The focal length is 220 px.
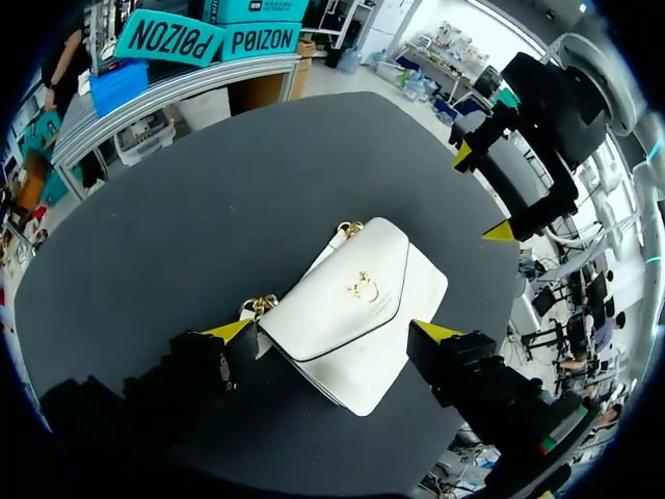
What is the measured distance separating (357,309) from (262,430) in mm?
178

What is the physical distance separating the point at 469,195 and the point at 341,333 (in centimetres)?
50.7

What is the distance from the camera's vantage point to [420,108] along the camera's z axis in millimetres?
2712

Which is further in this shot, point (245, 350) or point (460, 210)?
point (460, 210)

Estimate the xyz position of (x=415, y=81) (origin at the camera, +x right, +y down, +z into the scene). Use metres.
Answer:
(1.331, -2.665, 2.593)

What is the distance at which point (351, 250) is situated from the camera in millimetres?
250

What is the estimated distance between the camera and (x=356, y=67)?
249.8 centimetres

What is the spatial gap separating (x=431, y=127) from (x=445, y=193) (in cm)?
277.7

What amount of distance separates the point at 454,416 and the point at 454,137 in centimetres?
108.2

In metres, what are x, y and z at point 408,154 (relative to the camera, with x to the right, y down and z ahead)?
(0.183, -0.223, 0.469)

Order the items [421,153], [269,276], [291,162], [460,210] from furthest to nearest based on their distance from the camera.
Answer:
[421,153] → [460,210] → [291,162] → [269,276]

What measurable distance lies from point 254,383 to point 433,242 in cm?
35.1

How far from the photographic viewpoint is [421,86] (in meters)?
2.564

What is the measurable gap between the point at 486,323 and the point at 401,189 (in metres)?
0.312

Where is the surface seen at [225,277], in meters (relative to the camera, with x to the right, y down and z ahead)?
(-0.124, 0.034, 0.236)

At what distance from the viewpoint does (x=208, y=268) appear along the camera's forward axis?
23.2 centimetres

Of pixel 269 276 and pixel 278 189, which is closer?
pixel 269 276

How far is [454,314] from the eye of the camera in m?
0.313

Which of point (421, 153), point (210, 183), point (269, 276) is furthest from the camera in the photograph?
point (421, 153)

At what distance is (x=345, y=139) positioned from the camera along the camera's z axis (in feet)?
1.366

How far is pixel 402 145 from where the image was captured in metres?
0.480

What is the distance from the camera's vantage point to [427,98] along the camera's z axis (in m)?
2.870

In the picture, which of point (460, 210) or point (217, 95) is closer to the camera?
point (460, 210)
